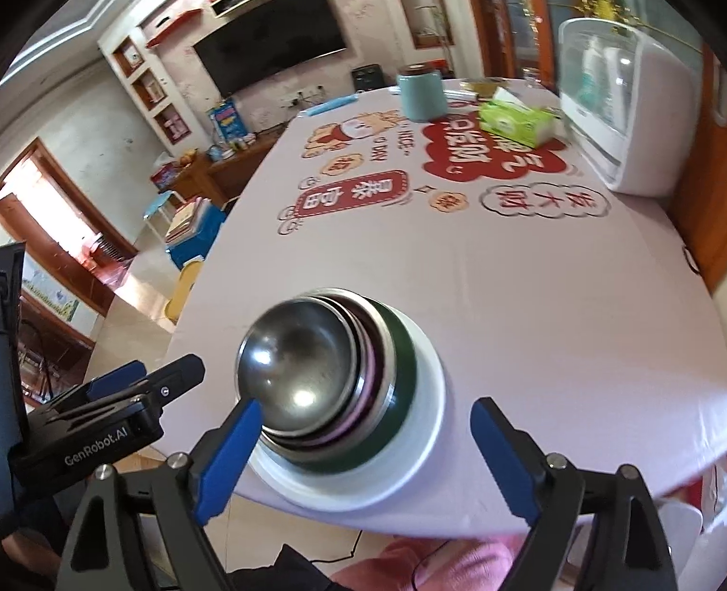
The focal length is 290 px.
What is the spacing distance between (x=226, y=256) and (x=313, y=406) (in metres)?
0.414

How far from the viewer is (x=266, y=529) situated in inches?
32.18

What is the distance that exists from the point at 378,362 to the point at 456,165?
1.341 feet

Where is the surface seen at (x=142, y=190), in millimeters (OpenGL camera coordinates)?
(-2762, 1395, -2733)

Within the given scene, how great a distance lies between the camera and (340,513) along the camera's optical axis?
21.9cm

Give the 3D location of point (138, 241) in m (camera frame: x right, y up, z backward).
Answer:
(-2.746, 0.725, -2.773)

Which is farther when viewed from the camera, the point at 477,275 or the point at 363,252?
the point at 363,252

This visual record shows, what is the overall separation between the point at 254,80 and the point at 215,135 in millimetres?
661

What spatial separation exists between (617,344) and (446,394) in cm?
20.4

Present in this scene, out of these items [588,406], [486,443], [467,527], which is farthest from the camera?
[588,406]

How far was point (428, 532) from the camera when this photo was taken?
0.189m

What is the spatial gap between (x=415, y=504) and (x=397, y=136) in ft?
2.170

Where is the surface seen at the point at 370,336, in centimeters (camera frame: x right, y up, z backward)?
(0.5, -3.1, -21.5)

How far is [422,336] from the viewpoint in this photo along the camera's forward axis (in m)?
0.285

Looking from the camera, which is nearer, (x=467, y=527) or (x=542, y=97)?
(x=467, y=527)

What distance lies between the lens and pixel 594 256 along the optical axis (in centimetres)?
28.8

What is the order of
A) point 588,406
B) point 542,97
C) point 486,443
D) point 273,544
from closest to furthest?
point 486,443, point 588,406, point 542,97, point 273,544

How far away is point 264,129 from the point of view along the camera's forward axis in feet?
7.089

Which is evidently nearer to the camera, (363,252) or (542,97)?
(363,252)

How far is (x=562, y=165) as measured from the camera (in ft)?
1.305

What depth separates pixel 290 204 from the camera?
53.5cm

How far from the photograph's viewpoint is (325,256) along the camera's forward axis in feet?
1.370

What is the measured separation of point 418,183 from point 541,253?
0.233 metres
